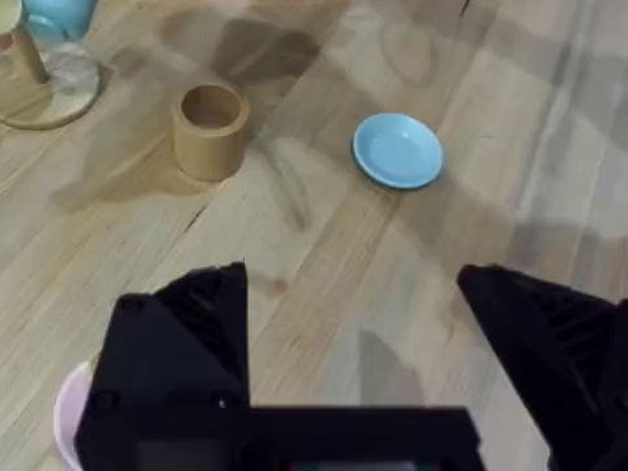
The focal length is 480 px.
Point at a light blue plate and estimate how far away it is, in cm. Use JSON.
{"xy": [398, 149], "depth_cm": 42.1}
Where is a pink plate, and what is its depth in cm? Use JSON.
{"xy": [67, 412], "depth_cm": 29.5}
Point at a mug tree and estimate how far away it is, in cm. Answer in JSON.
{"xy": [28, 59], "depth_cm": 38.6}
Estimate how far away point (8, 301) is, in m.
0.33
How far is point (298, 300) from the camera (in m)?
0.35
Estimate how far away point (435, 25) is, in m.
0.51
